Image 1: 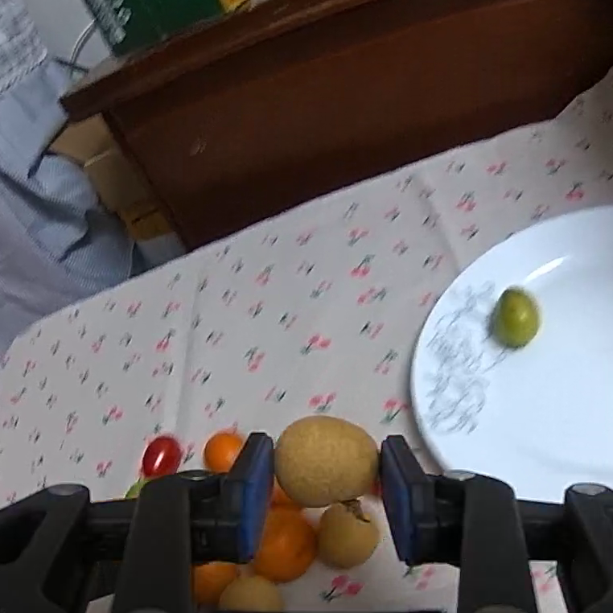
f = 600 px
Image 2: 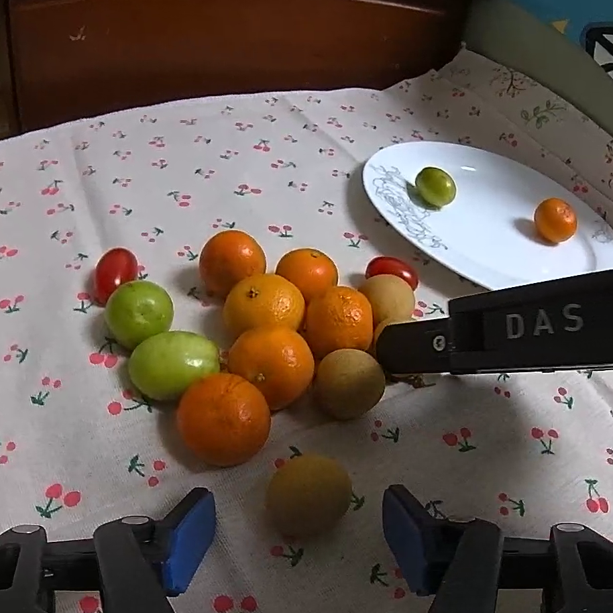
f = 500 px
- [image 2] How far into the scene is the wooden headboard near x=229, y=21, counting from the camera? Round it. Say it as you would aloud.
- Thirty-six centimetres
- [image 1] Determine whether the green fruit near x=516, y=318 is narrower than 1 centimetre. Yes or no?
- No
